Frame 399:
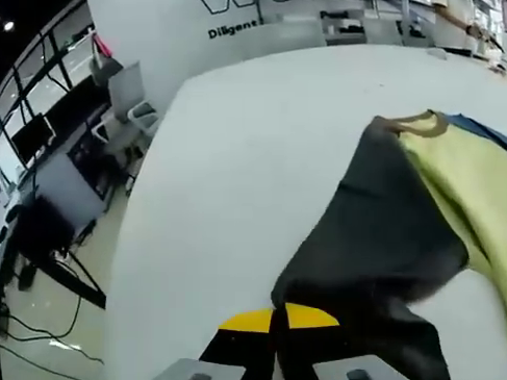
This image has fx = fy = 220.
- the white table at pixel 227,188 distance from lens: 0.25 m
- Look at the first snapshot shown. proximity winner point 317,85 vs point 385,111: point 385,111
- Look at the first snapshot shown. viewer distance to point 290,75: 0.51 m
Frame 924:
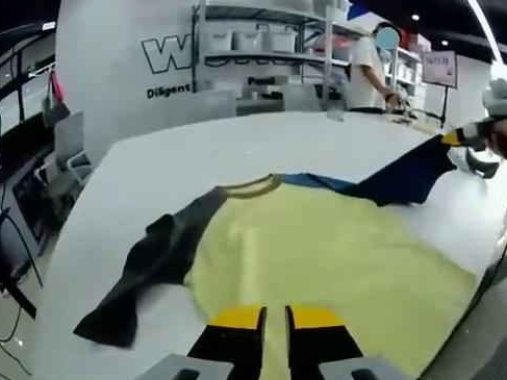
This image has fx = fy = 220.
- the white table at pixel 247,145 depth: 0.70 m
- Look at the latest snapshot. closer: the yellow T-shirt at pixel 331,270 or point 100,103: the yellow T-shirt at pixel 331,270
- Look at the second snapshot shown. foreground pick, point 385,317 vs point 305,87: point 385,317
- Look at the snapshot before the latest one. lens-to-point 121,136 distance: 1.55 m
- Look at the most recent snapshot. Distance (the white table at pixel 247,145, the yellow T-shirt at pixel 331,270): 0.53 m
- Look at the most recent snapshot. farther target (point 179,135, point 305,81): point 305,81
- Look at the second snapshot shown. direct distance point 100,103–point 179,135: 1.97 m
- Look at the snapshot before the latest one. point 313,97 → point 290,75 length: 0.19 m
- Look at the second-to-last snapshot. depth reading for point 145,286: 0.18 m
